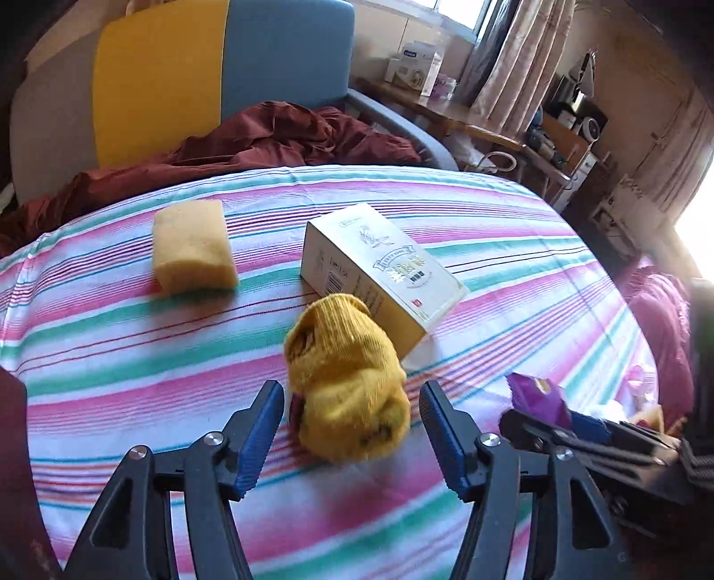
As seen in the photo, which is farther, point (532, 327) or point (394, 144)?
point (394, 144)

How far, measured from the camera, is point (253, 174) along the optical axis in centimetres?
26.4

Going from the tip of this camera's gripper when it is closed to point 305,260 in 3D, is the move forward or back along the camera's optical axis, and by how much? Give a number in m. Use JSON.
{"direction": "forward", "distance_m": 0.051}

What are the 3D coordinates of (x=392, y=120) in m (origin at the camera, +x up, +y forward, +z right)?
(0.451, 0.530, 0.098)

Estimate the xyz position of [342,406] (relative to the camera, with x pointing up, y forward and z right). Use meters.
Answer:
(-0.038, 0.105, -0.003)

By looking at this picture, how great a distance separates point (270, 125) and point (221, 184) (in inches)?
8.04

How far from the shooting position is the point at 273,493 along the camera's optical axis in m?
0.11

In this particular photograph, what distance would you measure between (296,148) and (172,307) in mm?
364

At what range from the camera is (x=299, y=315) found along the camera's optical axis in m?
0.18

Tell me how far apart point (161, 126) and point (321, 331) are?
763 mm

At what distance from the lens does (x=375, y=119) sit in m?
0.56

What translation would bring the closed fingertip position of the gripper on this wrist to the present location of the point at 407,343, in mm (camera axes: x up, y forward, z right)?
(18, 14, 30)

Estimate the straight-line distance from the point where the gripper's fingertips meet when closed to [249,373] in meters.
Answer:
0.06

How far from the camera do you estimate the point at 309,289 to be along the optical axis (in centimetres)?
19.1

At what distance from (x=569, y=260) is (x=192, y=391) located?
1.664 feet

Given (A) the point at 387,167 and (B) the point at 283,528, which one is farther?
(A) the point at 387,167

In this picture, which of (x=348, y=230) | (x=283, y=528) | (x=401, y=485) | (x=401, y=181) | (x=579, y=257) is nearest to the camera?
(x=283, y=528)

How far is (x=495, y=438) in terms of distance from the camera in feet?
0.24

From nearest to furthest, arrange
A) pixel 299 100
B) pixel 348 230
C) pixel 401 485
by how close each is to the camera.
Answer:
1. pixel 401 485
2. pixel 348 230
3. pixel 299 100

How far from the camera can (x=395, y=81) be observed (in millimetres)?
805

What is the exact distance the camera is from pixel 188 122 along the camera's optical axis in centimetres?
49.3

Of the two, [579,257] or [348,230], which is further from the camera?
[579,257]

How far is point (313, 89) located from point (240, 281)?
0.73 metres

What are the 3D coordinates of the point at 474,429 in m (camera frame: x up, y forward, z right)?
(-0.040, 0.081, 0.042)

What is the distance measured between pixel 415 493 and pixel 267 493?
0.258ft

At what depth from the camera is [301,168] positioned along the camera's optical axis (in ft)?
0.96

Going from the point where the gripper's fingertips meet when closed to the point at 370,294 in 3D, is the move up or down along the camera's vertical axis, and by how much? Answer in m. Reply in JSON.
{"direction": "up", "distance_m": 0.044}
